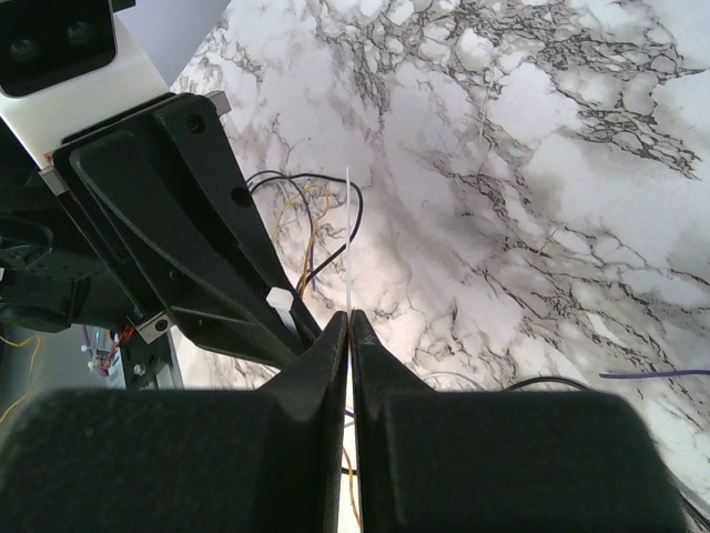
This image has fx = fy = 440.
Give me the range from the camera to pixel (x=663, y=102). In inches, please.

9 in

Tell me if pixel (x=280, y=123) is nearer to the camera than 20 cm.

Nope

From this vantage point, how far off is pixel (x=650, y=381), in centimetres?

20 cm

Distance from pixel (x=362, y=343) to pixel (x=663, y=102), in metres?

0.22 m

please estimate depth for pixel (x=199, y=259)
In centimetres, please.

16 cm

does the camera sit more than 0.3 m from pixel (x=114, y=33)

Nope

